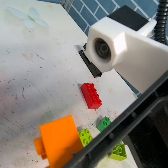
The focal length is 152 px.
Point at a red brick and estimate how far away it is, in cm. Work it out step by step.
Pixel: (90, 95)
Endpoints: (85, 83), (96, 109)
Apparent size = sqrt((96 - 85)**2 + (109 - 83)**2) = 28 px
Actual size ~ 6.7 cm
Depth = focal length * actual size / apparent size = 152 * 6.7 / 28 = 36.4 cm
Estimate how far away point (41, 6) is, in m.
0.518
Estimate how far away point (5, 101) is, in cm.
26.9
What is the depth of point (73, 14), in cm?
67.2
